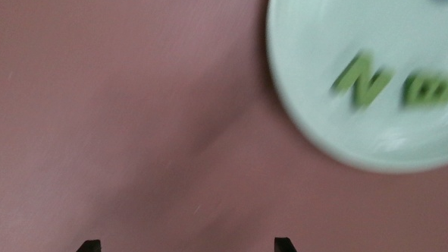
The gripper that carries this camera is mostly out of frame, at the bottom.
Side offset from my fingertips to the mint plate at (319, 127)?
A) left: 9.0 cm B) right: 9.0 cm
B) right: 9.0 cm
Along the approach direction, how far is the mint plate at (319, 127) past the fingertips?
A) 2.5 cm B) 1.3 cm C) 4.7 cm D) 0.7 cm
C) 4.7 cm
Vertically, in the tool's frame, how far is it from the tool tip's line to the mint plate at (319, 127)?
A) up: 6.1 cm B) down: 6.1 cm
A) up: 6.1 cm
